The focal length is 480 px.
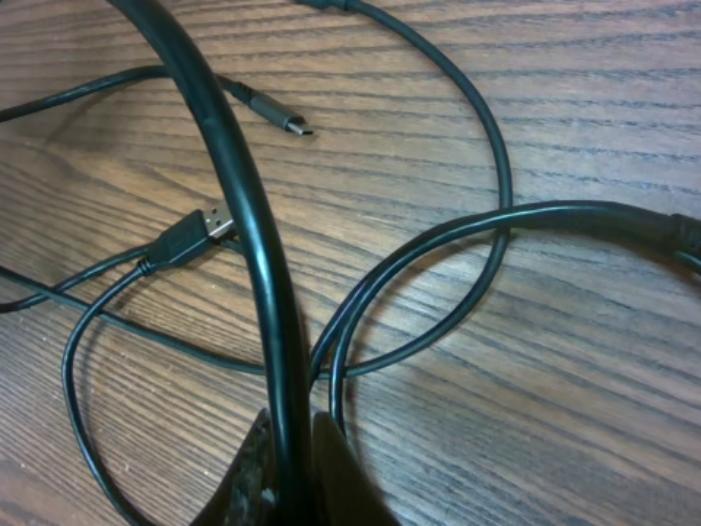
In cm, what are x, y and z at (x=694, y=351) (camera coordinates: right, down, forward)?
(9.7, 2.5, 14.4)

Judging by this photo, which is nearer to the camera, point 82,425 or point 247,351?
point 247,351

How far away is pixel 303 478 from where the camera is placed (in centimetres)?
7.4

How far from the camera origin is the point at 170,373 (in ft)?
0.654

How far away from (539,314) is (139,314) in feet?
0.537

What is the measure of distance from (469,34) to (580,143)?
0.055 metres

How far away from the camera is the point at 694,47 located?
150mm

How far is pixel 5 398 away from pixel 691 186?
1.007 feet

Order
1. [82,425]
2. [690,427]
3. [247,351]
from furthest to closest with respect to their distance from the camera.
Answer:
1. [82,425]
2. [247,351]
3. [690,427]

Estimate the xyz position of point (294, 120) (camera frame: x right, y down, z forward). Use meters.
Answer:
(-0.023, -0.056, 0.186)

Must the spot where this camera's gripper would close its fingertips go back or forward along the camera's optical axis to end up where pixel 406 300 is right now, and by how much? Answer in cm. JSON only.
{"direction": "forward", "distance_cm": 7.6}

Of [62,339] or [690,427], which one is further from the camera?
[62,339]

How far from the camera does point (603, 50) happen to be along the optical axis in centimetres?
15.7

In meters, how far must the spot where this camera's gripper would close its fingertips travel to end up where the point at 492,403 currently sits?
0.085

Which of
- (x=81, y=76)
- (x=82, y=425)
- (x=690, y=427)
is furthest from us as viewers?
(x=81, y=76)

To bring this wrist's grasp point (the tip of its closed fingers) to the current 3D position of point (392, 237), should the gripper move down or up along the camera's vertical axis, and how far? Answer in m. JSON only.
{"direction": "up", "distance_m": 0.044}

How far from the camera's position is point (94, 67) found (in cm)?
22.9

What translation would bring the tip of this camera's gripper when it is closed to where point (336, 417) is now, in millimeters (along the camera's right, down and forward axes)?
(4, 19, 71)

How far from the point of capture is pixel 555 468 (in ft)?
0.498

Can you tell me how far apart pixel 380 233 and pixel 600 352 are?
0.260 ft

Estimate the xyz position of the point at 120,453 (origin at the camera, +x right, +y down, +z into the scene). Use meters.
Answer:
(-0.104, 0.086, 0.205)

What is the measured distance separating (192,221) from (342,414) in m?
0.096

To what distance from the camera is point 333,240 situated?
18.1cm

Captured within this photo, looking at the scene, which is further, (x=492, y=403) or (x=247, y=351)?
(x=247, y=351)

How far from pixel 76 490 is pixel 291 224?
0.535ft

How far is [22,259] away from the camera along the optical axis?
0.769 ft

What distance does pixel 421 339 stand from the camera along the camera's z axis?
0.540 ft
